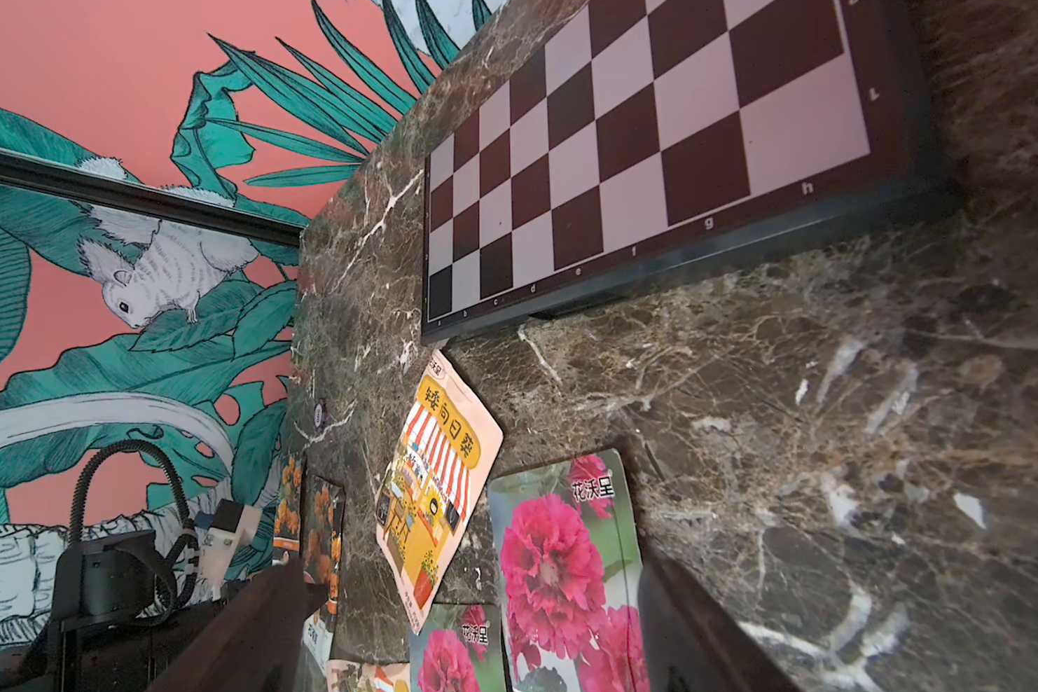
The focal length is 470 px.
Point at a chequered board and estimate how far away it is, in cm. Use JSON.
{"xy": [683, 108], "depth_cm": 19.1}
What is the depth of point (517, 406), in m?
0.294
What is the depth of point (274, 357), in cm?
79.5
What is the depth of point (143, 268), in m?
0.709
